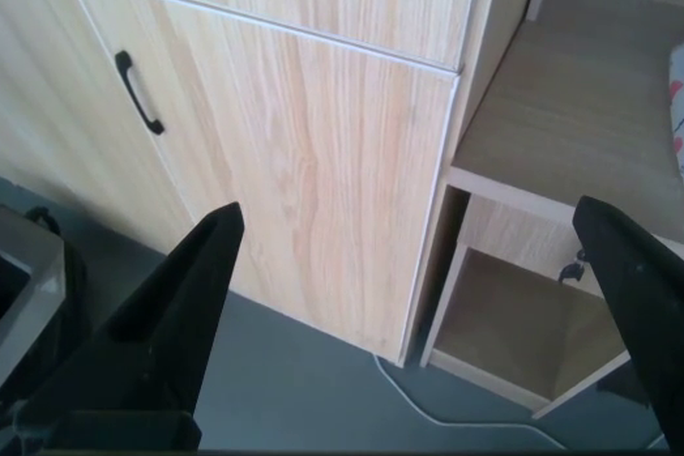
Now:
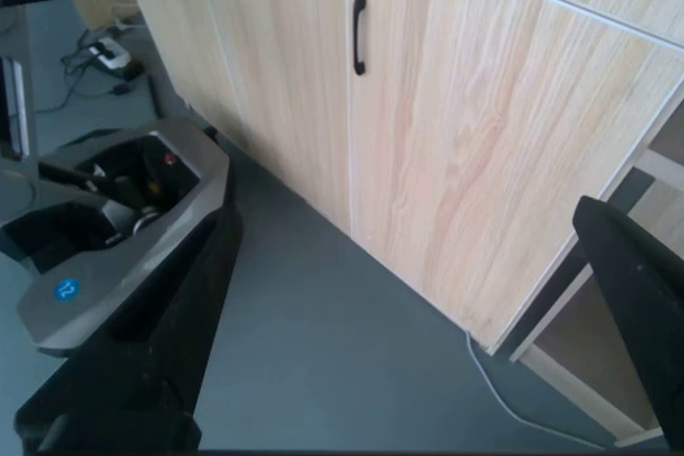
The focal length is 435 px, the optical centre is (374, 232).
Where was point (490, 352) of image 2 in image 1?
[399, 365]
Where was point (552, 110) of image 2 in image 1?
[352, 142]
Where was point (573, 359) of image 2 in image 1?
[475, 352]
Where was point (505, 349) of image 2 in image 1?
[412, 358]
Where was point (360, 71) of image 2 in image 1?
[158, 129]
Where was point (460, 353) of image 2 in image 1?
[372, 375]
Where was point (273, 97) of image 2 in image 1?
[90, 164]
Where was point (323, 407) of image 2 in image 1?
out of view
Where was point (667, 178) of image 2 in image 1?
[479, 191]
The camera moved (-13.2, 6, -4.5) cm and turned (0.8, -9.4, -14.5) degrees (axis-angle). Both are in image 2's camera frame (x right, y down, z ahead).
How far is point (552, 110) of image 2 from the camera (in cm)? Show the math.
In image 1: (352, 142)
Lens distortion: small
Corrected for the turn = (352, 142) rotated by (-0.8, 9.4, 14.5) degrees = (446, 154)
Disparity in x = 446 - 552 = -106 px
Pixels from centre = 446 - 374 = 72 px
Depth = (focal length * move right - pixels from centre * move ahead) / disparity = (435 * (-13.2) - 72 * (-4.5)) / (-106) = (-5742 - (-324)) / (-106) = -5418 / (-106) = 51.1 cm
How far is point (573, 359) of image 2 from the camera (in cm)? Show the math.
In image 1: (475, 352)
Lens distortion: small
Corrected for the turn = (475, 352) rotated by (-0.8, 9.4, 14.5) degrees = (517, 396)
Disparity in x = 517 - 573 = -56 px
Pixels from centre = 517 - 374 = 143 px
Depth = (focal length * move right - pixels from centre * move ahead) / disparity = (435 * (-13.2) - 143 * (-4.5)) / (-56) = (-5742 - (-643.5)) / (-56) = -5098.5 / (-56) = 91.0 cm
